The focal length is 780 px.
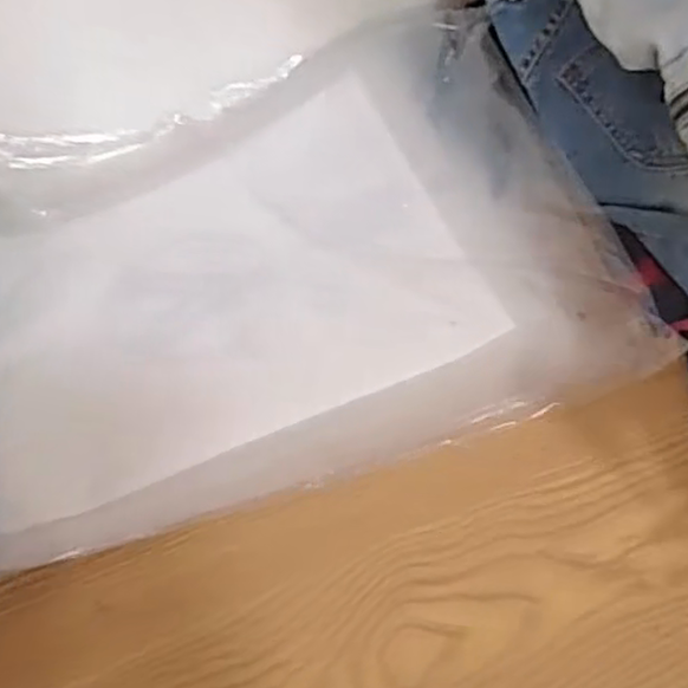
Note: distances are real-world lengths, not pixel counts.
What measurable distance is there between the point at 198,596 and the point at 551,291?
12.66 inches

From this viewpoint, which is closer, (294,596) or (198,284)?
(294,596)

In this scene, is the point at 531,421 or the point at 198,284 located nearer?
the point at 531,421

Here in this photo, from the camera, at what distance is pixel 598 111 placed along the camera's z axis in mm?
581

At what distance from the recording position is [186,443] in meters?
0.573

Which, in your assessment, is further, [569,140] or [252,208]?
[252,208]

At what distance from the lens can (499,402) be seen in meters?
0.527

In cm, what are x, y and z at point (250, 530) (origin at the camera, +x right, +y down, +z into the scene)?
(-5.9, 12.1, 51.1)

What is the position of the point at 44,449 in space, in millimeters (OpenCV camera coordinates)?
(-204, 75, 570)

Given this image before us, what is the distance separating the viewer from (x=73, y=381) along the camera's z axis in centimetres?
61.1

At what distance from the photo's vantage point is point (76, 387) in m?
0.608

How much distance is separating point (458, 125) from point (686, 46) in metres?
0.224

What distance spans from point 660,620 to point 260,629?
236 millimetres

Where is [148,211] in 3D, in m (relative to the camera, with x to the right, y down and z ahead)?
(-0.162, -0.110, 0.701)

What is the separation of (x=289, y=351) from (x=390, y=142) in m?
0.203

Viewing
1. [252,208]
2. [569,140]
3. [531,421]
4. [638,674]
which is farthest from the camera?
[252,208]

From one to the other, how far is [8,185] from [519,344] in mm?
451

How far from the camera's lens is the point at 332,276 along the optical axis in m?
0.629

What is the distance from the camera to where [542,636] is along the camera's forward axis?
43.2 centimetres

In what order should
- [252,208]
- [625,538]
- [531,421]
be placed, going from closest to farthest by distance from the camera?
1. [625,538]
2. [531,421]
3. [252,208]

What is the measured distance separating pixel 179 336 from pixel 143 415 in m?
0.072

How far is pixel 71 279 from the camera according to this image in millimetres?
670

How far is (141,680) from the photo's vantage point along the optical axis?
1.527 ft
